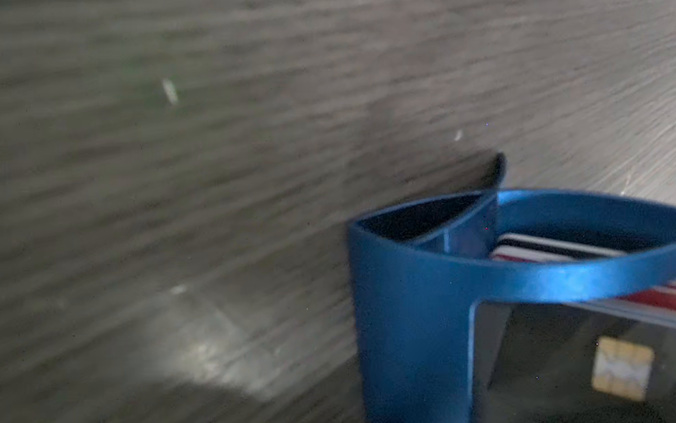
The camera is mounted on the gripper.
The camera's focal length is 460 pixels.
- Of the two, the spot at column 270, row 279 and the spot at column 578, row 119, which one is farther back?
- The spot at column 578, row 119.
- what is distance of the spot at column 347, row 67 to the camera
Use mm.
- 68 millimetres.
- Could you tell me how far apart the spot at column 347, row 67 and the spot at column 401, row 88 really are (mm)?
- 11 millimetres.
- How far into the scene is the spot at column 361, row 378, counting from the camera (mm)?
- 89 millimetres.
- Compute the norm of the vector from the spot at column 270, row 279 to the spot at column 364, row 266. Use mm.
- 15 millimetres.
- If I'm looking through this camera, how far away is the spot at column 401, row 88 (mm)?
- 75 millimetres.
